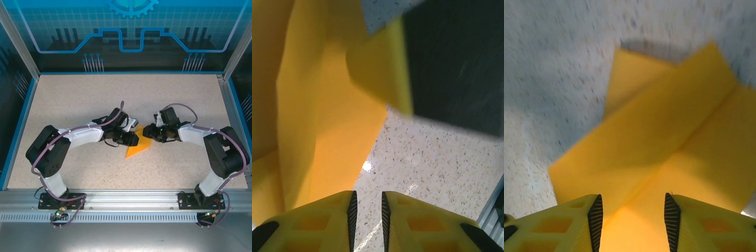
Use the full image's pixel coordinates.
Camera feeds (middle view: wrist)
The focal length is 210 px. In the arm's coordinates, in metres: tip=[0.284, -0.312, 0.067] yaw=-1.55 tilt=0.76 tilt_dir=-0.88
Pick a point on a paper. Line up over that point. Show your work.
Paper: pixel (325, 105)
Going straight down, the gripper lands at: (320, 173)
Error right in the image ≈ 0.004 m
Error up in the image ≈ 0.046 m
Image right, in the arm's axes = (cos(yaw), sin(yaw)) = (cos(-1.55), sin(-1.55)) = (0.021, -1.000)
Image up, in the arm's axes = (-sin(yaw), cos(yaw)) = (1.000, 0.021)
Move = error right × image right + error up × image up = 0.004 × (0.021, -1.000) + 0.046 × (1.000, 0.021) = (0.046, -0.003) m
Target = tip + move = (0.284, -0.312) + (0.046, -0.003) = (0.330, -0.315) m
Distance to move = √(0.046² + (-0.003)²) = 0.046 m
Lined up before the move (within 0.02 m)? 0.046 ≥ 0.02, so no
